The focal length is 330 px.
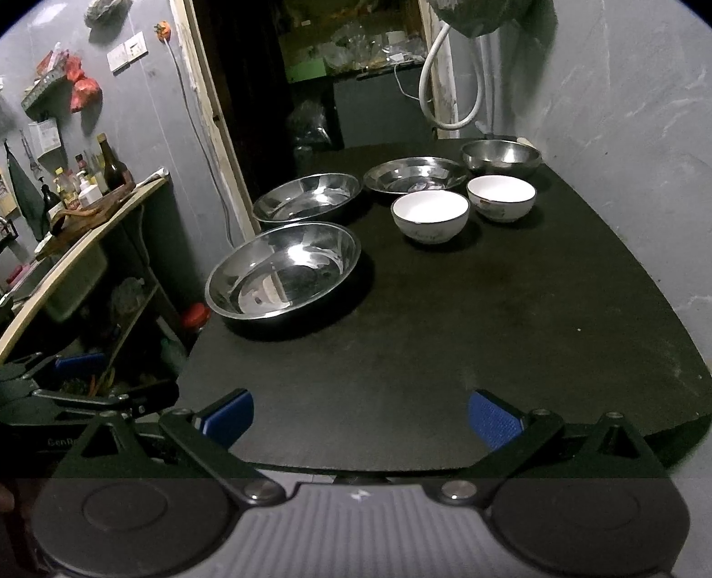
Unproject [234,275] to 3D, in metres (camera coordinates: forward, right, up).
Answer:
(0.351, -0.133, 0.016)

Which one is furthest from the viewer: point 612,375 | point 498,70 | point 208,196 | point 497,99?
point 208,196

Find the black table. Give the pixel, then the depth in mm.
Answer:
(493, 322), 265 mm

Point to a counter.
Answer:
(59, 271)

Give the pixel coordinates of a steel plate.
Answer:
(415, 175)

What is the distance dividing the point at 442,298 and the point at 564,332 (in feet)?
0.377

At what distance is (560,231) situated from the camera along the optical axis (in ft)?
1.160

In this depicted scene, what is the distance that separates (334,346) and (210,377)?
11.6 cm

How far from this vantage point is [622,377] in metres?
0.192

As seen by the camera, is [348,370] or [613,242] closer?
[348,370]

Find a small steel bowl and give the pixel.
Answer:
[501, 157]

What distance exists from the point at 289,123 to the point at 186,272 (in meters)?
1.128

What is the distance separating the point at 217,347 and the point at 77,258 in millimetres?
708

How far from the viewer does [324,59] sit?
1781 mm

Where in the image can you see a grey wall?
(629,132)

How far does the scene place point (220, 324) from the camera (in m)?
0.326

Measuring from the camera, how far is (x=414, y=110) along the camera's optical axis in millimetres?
1219

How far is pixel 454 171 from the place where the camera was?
48.4 centimetres

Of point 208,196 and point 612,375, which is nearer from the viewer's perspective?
point 612,375

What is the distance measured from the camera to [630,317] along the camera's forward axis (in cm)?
23.3

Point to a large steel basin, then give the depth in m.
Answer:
(284, 272), 0.357 m

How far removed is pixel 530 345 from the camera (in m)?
0.239

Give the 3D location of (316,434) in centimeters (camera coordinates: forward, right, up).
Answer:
(21.5, -2.8, -9.9)
